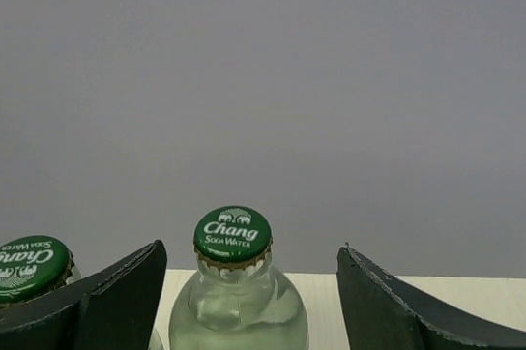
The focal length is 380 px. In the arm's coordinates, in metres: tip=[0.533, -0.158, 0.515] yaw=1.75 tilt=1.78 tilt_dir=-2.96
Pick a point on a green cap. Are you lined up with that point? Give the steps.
Green cap: pixel (233, 233)
Where the gripper would land if lowered straight down: (250, 254)
Gap right in the picture ≈ -0.005 m
Gap up in the picture ≈ -0.010 m (as if seen from straight overhead; perspective puts the point's pixel above the landing spot)
Picture right, in the arm's axes = (cos(yaw), sin(yaw)) = (cos(1.75), sin(1.75)) = (-0.178, 0.984)
Picture up, in the arm's axes = (-sin(yaw), cos(yaw)) = (-0.984, -0.178)
Move = gap right × picture right + gap up × picture up = -0.005 × (-0.178, 0.984) + (-0.010) × (-0.984, -0.178) = (0.011, -0.003) m
New position = tip + move = (0.533, -0.158) + (0.011, -0.003) = (0.544, -0.161) m
Distance to move = √(0.011² + (-0.003)²) = 0.011 m
Lined up (within 0.02 m)? 0.011 < 0.02, so yes
